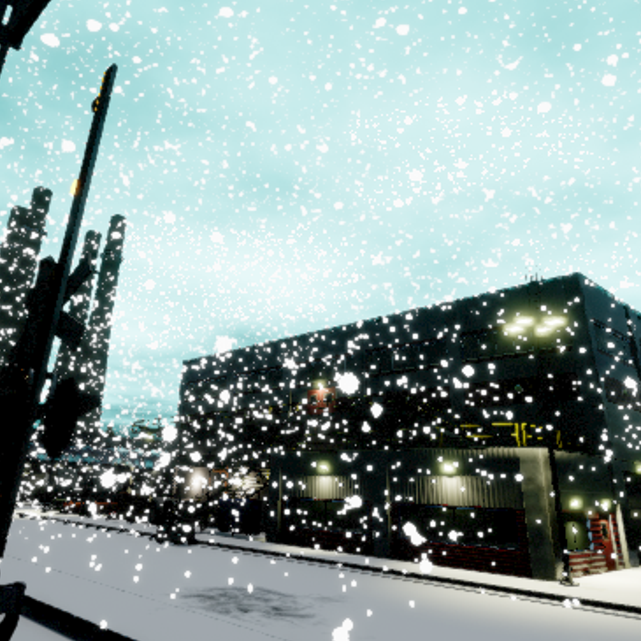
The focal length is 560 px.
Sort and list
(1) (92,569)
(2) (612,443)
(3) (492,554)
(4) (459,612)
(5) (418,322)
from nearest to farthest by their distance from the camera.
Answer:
(4) (459,612) < (1) (92,569) < (3) (492,554) < (2) (612,443) < (5) (418,322)

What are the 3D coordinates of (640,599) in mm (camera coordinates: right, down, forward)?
(10296, 8842, 20113)

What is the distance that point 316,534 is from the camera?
3262cm

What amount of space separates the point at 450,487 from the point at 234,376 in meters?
30.0

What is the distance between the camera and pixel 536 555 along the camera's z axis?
24.2 metres

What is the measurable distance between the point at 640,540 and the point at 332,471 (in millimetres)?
16523

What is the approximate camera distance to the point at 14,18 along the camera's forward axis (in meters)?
6.99

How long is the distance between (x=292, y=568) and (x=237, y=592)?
22.8ft

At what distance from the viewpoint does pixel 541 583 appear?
2272 cm

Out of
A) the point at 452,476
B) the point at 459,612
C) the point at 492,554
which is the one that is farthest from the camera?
the point at 452,476

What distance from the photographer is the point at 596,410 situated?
102 ft

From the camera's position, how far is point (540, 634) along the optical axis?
15737 mm

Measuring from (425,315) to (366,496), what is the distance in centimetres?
1420

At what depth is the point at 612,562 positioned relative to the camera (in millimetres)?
28512

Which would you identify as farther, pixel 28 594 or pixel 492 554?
pixel 492 554

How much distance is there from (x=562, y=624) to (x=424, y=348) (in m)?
23.6

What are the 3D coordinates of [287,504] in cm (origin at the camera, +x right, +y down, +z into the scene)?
(-204, 1054, 3466)

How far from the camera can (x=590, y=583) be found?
917 inches

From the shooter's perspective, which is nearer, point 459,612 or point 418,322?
point 459,612

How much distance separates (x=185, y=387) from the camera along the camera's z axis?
59.2 meters

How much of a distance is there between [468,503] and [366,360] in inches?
684

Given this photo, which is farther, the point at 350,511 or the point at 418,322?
the point at 418,322

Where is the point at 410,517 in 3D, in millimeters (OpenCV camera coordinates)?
(4247, 9254, 28909)
